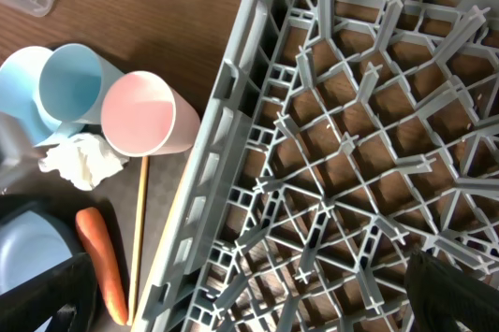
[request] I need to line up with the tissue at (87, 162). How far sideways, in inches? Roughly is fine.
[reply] 8 in to the left
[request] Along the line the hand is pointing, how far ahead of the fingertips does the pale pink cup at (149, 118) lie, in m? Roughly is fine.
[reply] roughly 0.23 m
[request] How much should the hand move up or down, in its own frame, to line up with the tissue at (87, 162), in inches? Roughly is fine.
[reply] 3 in down
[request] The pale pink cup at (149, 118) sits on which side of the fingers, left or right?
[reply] left
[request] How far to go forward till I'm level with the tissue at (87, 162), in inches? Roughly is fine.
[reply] roughly 10 in
